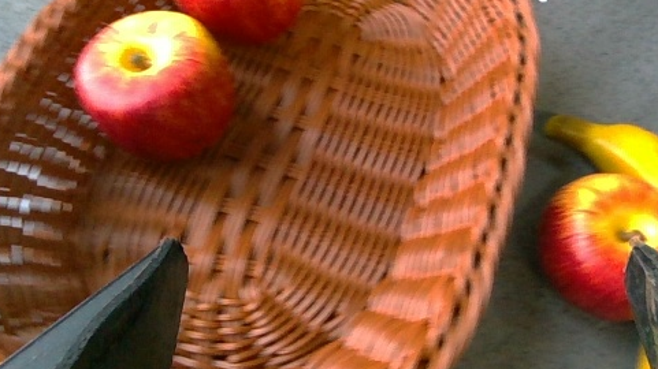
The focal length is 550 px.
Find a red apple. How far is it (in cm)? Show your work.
Position in the image: (152, 75)
Edge pixels: (108, 25), (208, 145)
Apparent size = sqrt((208 - 108)^2 + (145 - 25)^2) = 156 px
Actual size: about 7.3 cm
Distance from the camera = focal length * actual size / apparent size = 550 * 7.3 / 156 = 25.7 cm
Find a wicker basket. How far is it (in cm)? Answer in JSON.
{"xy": [341, 224], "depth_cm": 28.2}
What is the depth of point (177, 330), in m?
0.096
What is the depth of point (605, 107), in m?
0.366
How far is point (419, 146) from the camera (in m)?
0.309
